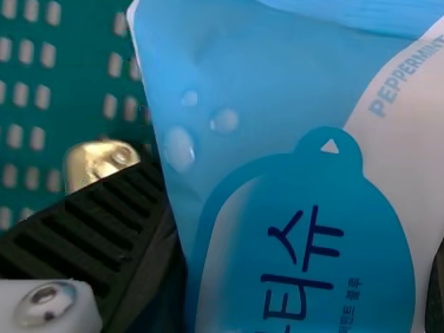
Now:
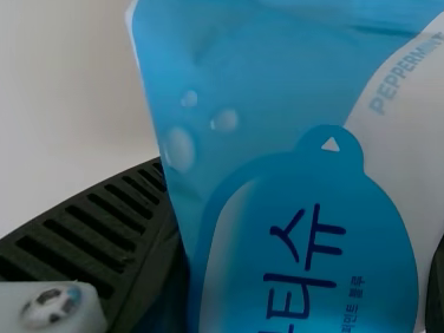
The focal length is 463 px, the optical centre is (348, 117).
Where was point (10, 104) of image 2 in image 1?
out of view
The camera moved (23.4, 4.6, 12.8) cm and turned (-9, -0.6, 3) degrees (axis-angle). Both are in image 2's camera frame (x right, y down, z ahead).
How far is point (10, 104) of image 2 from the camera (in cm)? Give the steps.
Same point in image 1: out of view, so can't triangulate
Estimated depth ≈ 21.2 cm
